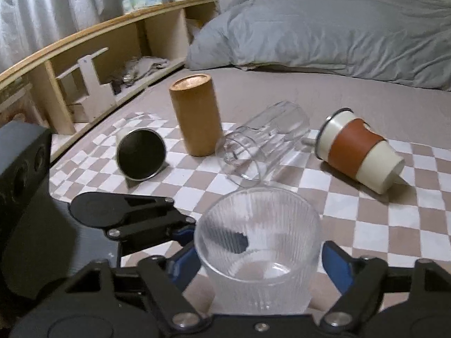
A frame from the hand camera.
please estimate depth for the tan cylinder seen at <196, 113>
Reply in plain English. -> Close to 36.4 centimetres.
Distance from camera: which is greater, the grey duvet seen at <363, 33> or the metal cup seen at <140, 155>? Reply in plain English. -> I'd go with the grey duvet.
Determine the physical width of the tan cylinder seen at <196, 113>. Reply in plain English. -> Looks like 6.5 centimetres.
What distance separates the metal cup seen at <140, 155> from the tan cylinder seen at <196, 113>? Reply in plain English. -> About 11.3 centimetres.
